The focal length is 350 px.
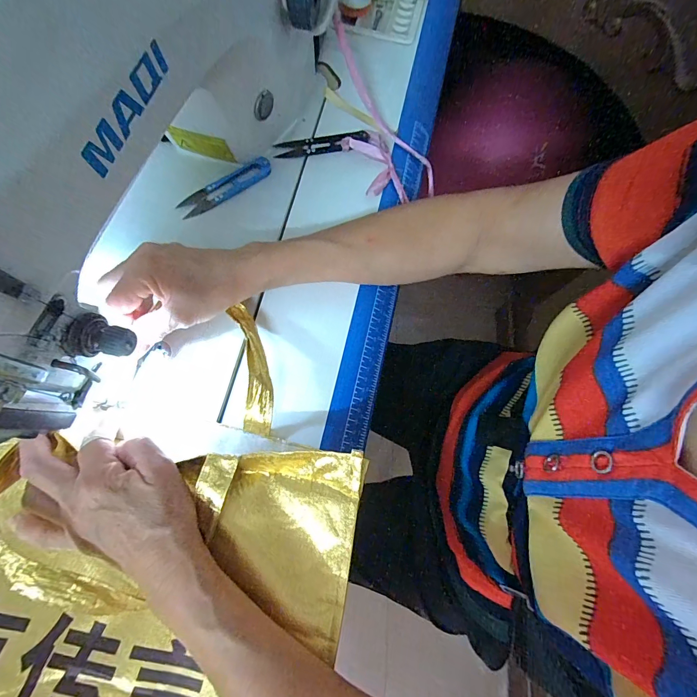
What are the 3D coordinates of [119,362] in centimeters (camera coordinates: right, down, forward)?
(-19.9, 1.3, 30.5)

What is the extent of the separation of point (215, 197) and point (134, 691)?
398 millimetres

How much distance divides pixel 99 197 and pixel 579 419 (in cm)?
32.3

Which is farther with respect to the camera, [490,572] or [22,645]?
[490,572]

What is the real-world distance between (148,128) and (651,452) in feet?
1.10

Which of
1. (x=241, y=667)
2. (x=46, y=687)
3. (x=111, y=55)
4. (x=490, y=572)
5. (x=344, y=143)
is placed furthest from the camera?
(x=344, y=143)

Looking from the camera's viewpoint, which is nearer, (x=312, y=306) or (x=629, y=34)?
(x=312, y=306)

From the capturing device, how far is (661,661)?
164mm

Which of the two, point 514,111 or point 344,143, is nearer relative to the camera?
point 344,143

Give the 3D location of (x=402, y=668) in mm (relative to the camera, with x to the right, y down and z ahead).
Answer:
(137, 812, 890)

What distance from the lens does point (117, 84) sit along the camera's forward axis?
0.17 m

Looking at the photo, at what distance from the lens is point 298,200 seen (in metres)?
0.36

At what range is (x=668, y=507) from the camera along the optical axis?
0.18 metres

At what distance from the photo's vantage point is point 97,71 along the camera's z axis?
16.2 cm

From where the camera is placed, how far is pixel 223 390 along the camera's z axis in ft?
1.02

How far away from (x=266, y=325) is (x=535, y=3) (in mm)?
710

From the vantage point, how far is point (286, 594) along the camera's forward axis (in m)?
0.26

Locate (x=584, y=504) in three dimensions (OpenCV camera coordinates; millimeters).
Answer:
(152, 100, 225)

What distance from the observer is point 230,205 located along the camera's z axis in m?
0.35

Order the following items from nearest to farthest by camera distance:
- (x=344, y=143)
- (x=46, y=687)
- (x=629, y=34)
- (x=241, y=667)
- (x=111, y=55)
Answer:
(x=111, y=55), (x=241, y=667), (x=46, y=687), (x=344, y=143), (x=629, y=34)

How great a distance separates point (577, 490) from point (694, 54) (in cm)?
67.5

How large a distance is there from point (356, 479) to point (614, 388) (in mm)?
188

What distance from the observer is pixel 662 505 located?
186 millimetres
